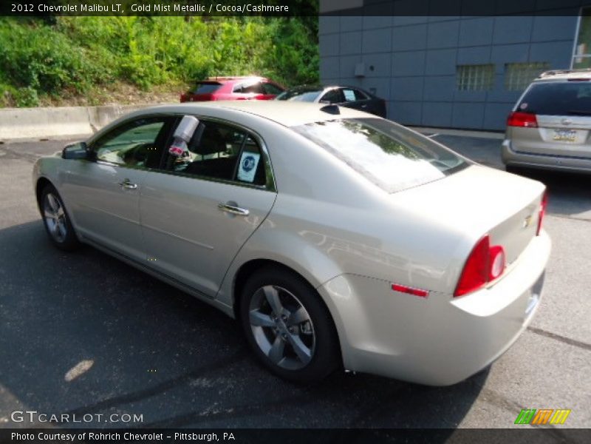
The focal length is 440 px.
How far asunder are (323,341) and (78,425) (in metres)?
1.38

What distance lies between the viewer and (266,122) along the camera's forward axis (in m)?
2.81

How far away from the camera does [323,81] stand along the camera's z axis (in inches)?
670

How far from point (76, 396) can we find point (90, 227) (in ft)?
6.01

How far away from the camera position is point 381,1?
1442 centimetres

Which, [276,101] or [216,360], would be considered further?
[276,101]

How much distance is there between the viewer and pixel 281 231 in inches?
97.6

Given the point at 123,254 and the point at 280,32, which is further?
the point at 280,32

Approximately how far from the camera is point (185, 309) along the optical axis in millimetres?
3516

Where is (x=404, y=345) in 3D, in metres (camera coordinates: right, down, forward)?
(0.53, 0.60, 2.16)

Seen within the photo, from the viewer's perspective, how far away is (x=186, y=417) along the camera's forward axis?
2.42 m

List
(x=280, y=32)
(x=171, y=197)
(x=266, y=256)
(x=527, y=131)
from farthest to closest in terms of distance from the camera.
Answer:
(x=280, y=32), (x=527, y=131), (x=171, y=197), (x=266, y=256)

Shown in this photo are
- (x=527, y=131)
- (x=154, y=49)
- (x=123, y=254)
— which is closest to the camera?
(x=123, y=254)

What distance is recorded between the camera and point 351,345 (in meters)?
2.31

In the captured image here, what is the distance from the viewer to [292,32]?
933 inches

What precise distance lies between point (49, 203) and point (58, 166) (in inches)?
21.9

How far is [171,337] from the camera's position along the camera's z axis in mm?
3141

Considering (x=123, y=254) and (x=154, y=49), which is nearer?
(x=123, y=254)

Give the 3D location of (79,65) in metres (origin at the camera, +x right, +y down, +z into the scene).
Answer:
(-7.18, -5.19, 14.79)

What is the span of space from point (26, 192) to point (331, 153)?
6.14 m

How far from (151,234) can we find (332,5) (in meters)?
14.8

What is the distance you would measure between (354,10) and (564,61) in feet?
22.9

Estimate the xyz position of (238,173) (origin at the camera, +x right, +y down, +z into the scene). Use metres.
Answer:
(-0.36, -0.31, 2.81)
